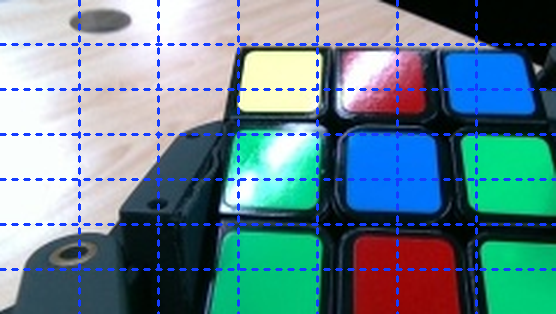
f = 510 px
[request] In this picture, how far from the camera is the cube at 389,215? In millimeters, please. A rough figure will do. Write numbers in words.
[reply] Eighty-three millimetres
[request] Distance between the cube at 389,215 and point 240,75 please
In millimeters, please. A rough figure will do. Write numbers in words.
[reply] Forty-two millimetres
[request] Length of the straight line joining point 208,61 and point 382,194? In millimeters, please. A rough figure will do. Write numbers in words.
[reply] Three hundred thirty-six millimetres
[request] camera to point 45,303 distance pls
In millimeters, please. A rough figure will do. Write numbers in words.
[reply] Sixty-four millimetres
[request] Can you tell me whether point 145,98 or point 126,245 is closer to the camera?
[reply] Point 126,245
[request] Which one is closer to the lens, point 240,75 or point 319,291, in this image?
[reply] Point 319,291
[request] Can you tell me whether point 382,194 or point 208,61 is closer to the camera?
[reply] Point 382,194
